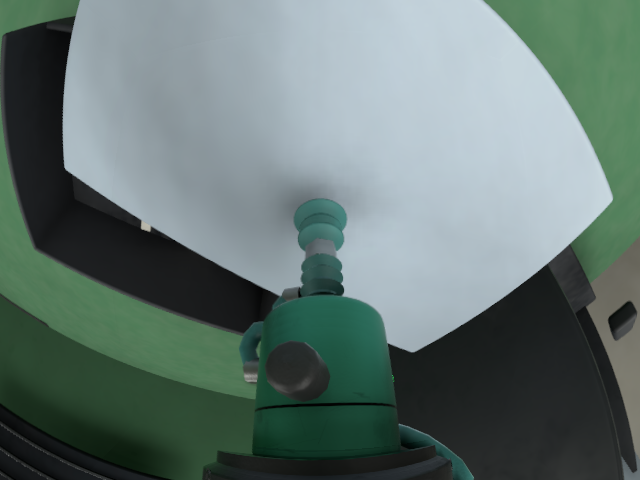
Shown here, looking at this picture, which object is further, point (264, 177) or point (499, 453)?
point (499, 453)

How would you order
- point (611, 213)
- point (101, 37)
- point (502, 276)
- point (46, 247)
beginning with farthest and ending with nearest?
point (611, 213) → point (46, 247) → point (502, 276) → point (101, 37)

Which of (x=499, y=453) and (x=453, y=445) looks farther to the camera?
(x=453, y=445)

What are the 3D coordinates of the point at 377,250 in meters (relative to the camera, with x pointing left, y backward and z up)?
(-0.034, -0.155, -0.006)

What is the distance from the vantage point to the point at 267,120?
0.115 metres

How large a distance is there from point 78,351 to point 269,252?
1396 mm

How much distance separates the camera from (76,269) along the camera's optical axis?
18.9cm

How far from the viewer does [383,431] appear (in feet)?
0.160

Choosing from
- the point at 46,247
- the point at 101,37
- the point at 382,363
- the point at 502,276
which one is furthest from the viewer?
the point at 46,247

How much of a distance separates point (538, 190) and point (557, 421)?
0.668 ft

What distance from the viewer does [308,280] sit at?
9.6 cm

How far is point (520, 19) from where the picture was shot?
11.8 cm

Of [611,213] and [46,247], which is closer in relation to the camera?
[46,247]

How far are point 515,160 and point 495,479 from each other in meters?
0.282

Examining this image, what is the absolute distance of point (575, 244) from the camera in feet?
1.005

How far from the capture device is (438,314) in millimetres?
187

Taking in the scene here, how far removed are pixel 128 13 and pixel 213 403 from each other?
141.6 centimetres

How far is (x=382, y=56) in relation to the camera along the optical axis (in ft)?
0.295

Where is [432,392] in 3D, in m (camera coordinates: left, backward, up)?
(-0.136, -0.267, -0.184)

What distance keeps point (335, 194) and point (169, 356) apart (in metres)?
0.682

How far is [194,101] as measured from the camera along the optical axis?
4.36 inches

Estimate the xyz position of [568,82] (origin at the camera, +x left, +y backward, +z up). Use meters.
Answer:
(-0.241, -0.145, 0.153)

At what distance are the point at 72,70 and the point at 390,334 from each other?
0.314 meters
